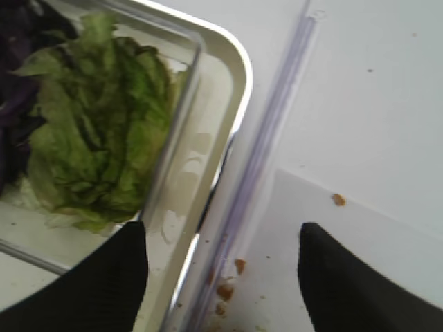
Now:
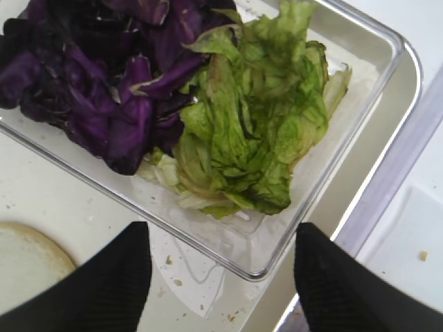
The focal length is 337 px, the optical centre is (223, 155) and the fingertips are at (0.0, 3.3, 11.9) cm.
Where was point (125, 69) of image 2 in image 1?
out of view
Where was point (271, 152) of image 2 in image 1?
[120, 160]
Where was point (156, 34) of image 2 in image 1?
out of view
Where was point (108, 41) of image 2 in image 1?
out of view
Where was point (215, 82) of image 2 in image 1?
[47, 102]
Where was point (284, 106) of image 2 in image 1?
[120, 114]
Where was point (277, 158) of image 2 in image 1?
[130, 165]
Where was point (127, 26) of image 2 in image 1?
out of view
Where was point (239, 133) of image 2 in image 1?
[82, 147]
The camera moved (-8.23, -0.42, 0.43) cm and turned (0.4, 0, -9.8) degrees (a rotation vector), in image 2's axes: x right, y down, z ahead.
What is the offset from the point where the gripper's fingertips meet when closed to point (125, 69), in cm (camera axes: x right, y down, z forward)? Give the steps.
Same point in image 1: out of view, so can't triangulate
Estimated depth ~ 19.2 cm
Right of the camera = (x - centre x) * depth / focal length = (125 - 223) * 19.2 / 337 = -5.6 cm
Down from the camera = (y - centre y) * depth / focal length = (69 - 155) * 19.2 / 337 = -4.9 cm
Offset = (right, down, depth) - fingertips = (-5.6, -4.9, 19.2) - (0.0, 3.3, 11.9) = (-5.6, -8.2, 7.3) cm
Between the fingers? no
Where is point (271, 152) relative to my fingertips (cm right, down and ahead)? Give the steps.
Same point in image 1: (120, 160)
Lens distortion: small
With the camera's turn undone = (120, 160) rotated by (-0.4, 0, 9.8) degrees = (120, 145)
Parallax in x = 120 - 271 = -151 px
Pixels from centre = 120 - 223 = -103 px
Depth = (focal length * move right - pixels from centre * move ahead) / parallax = (337 * (-8.23) - (-103) * 0.43) / (-151) = (-2773.51 - (-44.29)) / (-151) = -2729.22 / (-151) = 18.1 cm
Right of the camera = (x - centre x) * depth / focal length = (271 - 223) * 18.1 / 337 = 2.6 cm
Down from the camera = (y - centre y) * depth / focal length = (152 - 155) * 18.1 / 337 = -0.2 cm
Offset = (right, down, depth) - fingertips = (2.6, -0.2, 18.1) - (0.0, 3.3, 11.9) = (2.6, -3.5, 6.2) cm
Between the fingers? no
